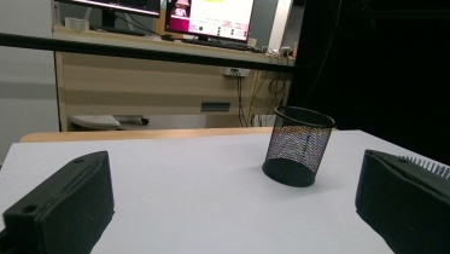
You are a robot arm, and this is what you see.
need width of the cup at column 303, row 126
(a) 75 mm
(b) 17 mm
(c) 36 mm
a
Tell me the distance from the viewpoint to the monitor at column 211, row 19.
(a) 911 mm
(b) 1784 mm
b
